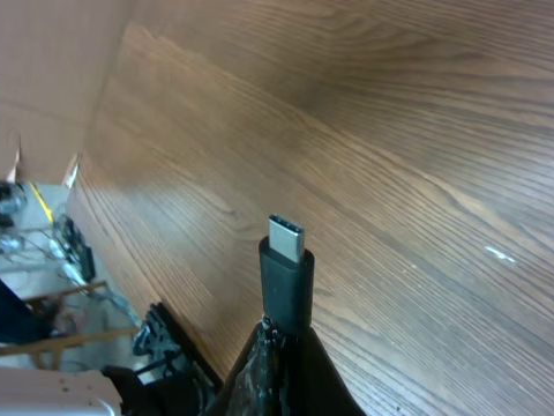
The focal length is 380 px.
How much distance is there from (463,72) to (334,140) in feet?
0.487

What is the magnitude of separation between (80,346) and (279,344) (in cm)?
223.8

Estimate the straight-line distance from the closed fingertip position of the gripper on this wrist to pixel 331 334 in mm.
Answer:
341

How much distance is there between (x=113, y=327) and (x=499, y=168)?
94.49 inches

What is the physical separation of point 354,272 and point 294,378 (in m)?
0.340

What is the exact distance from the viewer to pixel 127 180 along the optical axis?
0.701 metres

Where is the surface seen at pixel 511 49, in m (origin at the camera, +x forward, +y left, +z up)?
(0.321, -0.210, 0.142)

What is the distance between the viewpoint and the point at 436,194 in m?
0.353

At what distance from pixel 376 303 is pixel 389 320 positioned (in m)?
0.021

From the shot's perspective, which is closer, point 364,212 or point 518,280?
point 518,280

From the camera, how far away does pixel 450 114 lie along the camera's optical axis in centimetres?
35.0

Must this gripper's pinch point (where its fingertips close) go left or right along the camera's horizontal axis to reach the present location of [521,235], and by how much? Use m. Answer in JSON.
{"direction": "right", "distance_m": 0.203}

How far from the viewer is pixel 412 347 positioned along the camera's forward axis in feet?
1.174

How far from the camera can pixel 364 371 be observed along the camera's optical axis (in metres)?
0.387

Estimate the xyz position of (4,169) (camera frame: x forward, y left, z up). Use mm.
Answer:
(753, 534, 76)

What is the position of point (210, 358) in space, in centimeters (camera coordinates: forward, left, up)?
(53.1, 9.3, -21.2)

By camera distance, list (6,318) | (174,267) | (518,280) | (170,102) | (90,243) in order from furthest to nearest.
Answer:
(6,318)
(90,243)
(170,102)
(174,267)
(518,280)

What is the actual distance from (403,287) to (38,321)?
82.16 inches

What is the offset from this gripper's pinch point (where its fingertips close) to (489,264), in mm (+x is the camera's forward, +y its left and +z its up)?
(226, -184, -15)

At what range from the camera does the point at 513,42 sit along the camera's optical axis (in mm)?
321

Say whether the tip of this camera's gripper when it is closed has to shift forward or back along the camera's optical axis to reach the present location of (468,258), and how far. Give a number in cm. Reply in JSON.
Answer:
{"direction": "forward", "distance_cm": 23.7}

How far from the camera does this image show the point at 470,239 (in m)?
0.332

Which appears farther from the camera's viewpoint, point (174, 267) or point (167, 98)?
point (167, 98)

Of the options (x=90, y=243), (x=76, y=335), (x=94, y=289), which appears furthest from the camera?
(x=94, y=289)

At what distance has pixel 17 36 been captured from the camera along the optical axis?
2.174ft

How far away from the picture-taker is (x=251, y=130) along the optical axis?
0.514 metres

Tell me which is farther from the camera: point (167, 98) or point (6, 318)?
point (6, 318)
